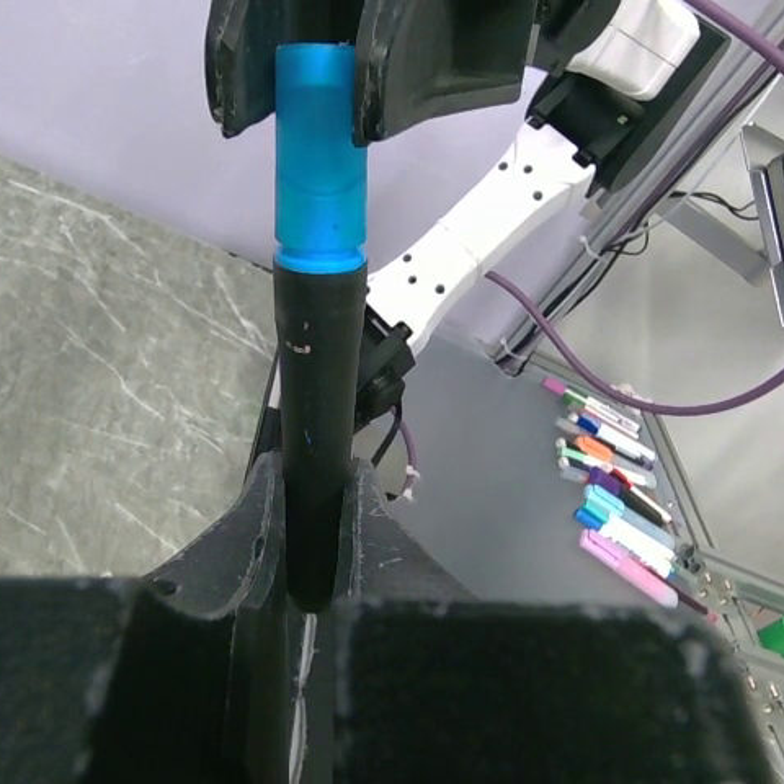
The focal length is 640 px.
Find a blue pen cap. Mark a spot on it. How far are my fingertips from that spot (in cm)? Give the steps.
Where the fingertips would meet: at (326, 472), depth ≈ 14.9 cm
Blue pen cap: at (319, 167), depth ≈ 9.7 cm
Ahead = object depth - fingertip depth = 9.7 - 14.9 = -5.2 cm
Right of the fingertips ≈ 0.1 cm
Down from the fingertips ≈ -5.2 cm
Straight-line distance = √(ahead² + right² + down²) = √((-5.2)² + 0.1² + (-5.2)²) = 7.4 cm
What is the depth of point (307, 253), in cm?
10.5
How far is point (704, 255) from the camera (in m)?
0.872
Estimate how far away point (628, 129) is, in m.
0.454
